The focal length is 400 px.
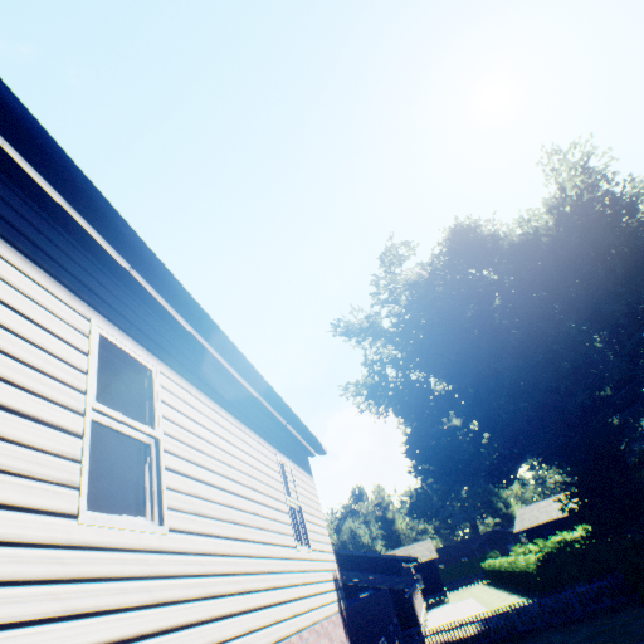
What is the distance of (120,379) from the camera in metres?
12.7

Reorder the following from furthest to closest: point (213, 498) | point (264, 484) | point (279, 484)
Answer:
1. point (279, 484)
2. point (264, 484)
3. point (213, 498)

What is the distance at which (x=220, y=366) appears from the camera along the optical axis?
581cm

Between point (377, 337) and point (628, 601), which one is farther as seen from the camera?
point (377, 337)

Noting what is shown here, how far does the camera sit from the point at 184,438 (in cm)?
415

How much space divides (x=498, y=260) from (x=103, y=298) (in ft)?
94.5

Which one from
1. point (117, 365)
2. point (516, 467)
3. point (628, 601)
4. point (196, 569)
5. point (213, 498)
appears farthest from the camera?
point (516, 467)

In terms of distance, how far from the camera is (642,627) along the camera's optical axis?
54.7 ft

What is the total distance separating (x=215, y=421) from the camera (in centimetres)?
516

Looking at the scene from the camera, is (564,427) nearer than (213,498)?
No

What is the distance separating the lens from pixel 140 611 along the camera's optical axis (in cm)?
269

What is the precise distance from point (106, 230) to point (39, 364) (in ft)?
4.55

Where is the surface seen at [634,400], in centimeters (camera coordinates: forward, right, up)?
(3269, 2366, -590)

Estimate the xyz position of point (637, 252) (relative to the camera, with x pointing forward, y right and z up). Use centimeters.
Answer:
(2601, 1929, 437)

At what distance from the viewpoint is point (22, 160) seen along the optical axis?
278 cm

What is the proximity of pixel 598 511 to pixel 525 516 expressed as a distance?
27.4 metres

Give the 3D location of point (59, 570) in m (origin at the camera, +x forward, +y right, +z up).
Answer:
(2.18, -1.45, -1.36)

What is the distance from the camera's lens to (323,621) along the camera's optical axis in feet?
22.0

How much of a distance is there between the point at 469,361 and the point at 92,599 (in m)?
33.7

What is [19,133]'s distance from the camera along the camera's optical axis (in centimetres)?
257

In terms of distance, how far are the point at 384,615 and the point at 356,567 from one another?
16378mm

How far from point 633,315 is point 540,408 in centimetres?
1163

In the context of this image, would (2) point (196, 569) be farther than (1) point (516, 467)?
No
